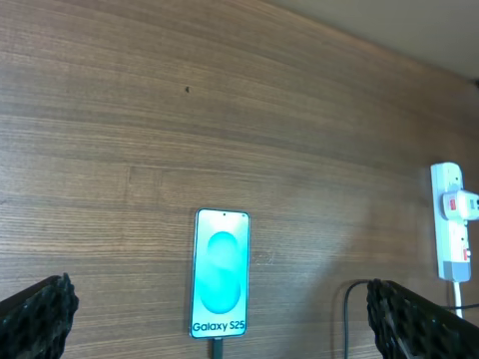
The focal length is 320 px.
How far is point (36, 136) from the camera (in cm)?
33.0
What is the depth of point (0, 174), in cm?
31.1
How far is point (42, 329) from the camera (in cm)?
8.3
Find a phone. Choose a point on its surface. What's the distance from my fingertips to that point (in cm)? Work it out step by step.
Where the fingertips would meet: pixel (222, 294), depth ≈ 9.5 cm
Phone: pixel (222, 227), depth ≈ 38.8 cm
Forward = object depth - fingertip depth = 38.8 - 9.5 = 29.3 cm
Right of the fingertips ≈ -0.4 cm
Down from the fingertips ≈ 2.3 cm
Total distance = sqrt(forward^2 + right^2 + down^2) = sqrt(29.3^2 + (-0.4)^2 + 2.3^2) = 29.4 cm
